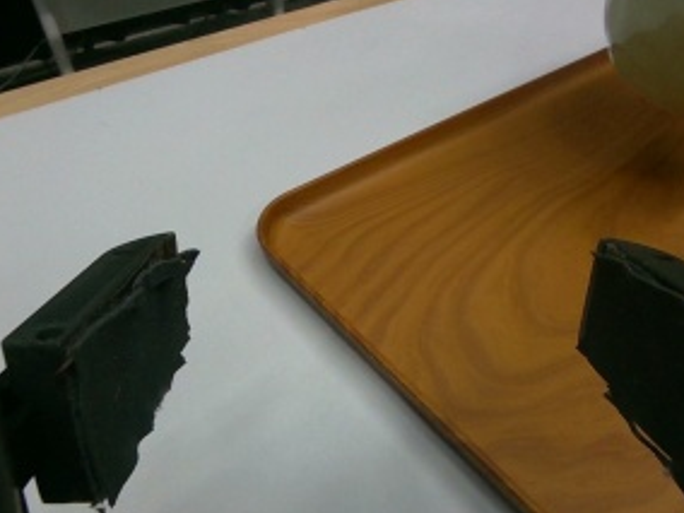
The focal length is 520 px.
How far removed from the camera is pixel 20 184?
1.040 ft

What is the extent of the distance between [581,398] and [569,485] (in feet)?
0.116

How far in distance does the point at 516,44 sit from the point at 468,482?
0.395 metres

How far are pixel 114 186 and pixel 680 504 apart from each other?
1.013 ft

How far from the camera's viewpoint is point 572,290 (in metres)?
0.236

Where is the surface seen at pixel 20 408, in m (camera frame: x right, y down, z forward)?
(-0.042, 0.020, 0.067)

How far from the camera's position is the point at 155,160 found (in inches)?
13.09

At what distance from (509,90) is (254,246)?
241 mm

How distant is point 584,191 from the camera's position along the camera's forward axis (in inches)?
11.43

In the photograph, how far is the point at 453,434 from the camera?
0.590 feet

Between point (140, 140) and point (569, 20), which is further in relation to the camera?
point (569, 20)

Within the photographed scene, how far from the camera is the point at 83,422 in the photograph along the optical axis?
68 mm

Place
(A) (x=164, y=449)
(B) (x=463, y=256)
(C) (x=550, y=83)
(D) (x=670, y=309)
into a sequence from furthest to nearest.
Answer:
(C) (x=550, y=83), (B) (x=463, y=256), (A) (x=164, y=449), (D) (x=670, y=309)

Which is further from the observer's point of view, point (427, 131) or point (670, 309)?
point (427, 131)

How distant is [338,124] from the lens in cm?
35.9

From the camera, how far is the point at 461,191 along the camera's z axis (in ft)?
0.961

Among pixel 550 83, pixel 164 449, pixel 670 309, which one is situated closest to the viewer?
pixel 670 309

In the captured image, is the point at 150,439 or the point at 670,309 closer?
the point at 670,309

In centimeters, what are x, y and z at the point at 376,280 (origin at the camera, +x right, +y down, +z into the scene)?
(1.6, 1.1, 24.2)

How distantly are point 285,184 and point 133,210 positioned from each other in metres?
0.088

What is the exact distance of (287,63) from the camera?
1.431 feet

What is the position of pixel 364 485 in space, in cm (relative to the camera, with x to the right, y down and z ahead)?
(0.8, 7.8, 17.8)

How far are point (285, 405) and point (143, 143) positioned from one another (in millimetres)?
229
